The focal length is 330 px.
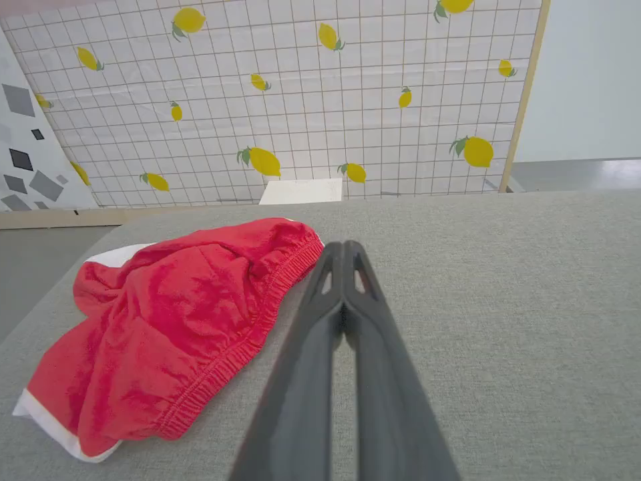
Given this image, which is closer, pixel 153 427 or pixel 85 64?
pixel 153 427

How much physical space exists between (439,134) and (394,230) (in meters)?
0.591

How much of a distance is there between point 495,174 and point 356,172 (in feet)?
1.284

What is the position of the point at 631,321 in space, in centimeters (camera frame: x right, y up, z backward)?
(23.8, -6.2, -23.7)

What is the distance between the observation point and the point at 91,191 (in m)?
1.030

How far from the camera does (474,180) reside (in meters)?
0.911

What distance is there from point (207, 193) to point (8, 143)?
591 millimetres

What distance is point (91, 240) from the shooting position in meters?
1.078

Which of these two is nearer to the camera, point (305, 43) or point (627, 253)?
point (627, 253)

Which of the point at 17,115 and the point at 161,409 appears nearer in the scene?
the point at 161,409

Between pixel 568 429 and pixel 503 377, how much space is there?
0.143ft

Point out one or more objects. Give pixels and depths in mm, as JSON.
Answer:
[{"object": "garment", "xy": [171, 328], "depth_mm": 228}]

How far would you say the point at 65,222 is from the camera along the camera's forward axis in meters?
1.128

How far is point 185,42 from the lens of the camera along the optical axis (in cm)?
74.0

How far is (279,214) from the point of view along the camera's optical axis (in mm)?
429

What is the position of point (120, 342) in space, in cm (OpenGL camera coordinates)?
(-13.5, -6.9, -22.2)

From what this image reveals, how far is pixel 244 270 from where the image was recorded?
257 mm

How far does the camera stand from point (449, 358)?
232 mm
